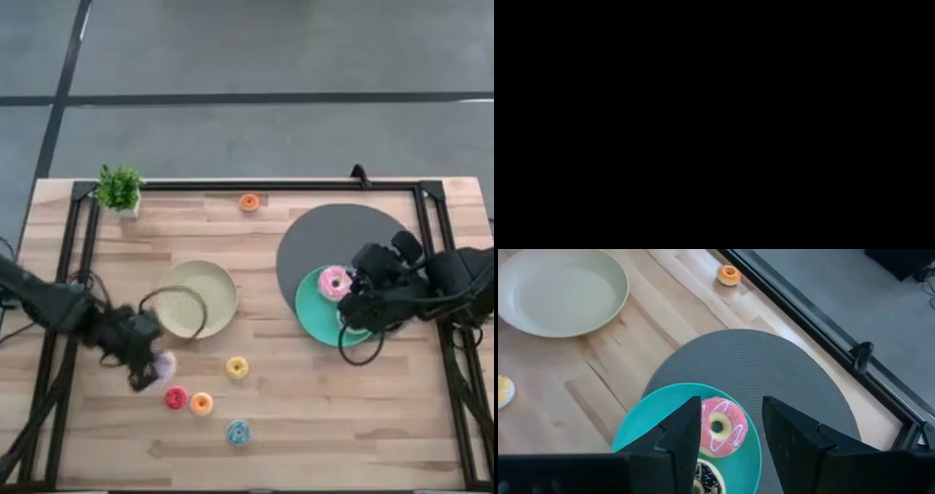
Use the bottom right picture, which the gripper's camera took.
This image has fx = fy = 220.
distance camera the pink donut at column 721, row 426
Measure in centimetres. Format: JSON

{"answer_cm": 31.0}

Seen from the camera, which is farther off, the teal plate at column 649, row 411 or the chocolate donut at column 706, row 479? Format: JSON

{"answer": "teal plate"}

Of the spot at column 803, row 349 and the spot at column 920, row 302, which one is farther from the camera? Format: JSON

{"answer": "spot at column 920, row 302"}

